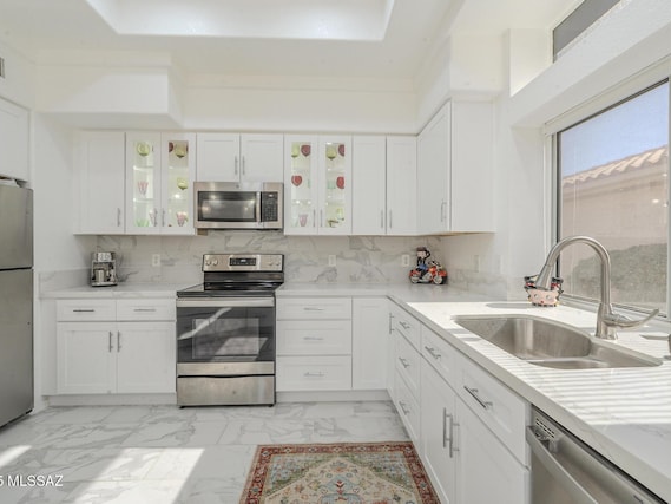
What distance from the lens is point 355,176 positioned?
3066 mm

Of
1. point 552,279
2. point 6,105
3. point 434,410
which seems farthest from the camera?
point 6,105

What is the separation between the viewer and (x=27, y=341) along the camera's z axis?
2.57 meters

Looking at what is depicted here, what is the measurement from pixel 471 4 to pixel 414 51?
2.09ft

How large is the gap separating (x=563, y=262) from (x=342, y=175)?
67.6 inches

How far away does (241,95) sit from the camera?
9.76 feet

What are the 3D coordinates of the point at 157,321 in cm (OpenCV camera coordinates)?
(-131, 51, 274)

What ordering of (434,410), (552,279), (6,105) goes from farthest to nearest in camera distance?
(6,105)
(552,279)
(434,410)

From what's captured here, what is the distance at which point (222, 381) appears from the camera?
2697 mm

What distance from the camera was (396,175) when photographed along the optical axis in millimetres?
3085

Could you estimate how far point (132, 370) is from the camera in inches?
108

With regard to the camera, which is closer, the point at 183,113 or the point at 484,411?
the point at 484,411

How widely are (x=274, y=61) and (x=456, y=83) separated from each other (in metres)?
1.34

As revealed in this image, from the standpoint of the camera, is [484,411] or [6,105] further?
[6,105]

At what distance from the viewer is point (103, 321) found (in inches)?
107

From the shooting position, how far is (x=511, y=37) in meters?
2.22

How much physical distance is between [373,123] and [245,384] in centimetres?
226

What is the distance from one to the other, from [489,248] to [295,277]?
5.42ft

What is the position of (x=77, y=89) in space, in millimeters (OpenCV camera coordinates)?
(-1848, -1165, 2668)

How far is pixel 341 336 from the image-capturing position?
2812 millimetres

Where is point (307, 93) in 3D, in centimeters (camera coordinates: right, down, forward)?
(-23, -127, 300)

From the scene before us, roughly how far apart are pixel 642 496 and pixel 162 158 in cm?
326
